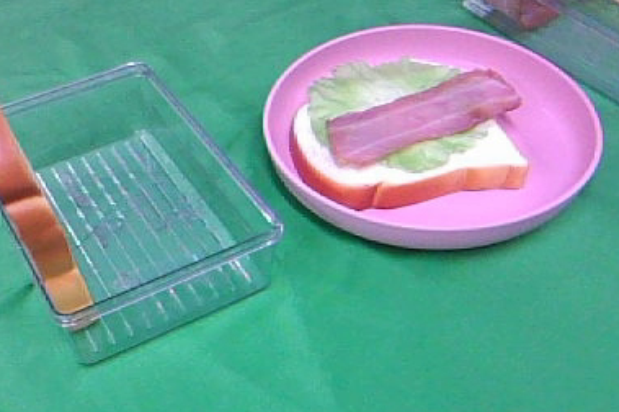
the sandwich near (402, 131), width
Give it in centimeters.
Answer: 13.3 centimeters
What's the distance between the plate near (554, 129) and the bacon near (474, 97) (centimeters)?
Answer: 6.0 centimeters
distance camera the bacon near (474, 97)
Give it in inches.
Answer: 20.6 inches
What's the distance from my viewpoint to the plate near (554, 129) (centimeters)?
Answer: 53.3 centimeters
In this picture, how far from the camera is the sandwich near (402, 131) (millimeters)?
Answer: 502 millimeters
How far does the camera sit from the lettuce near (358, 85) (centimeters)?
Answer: 55.3 centimeters
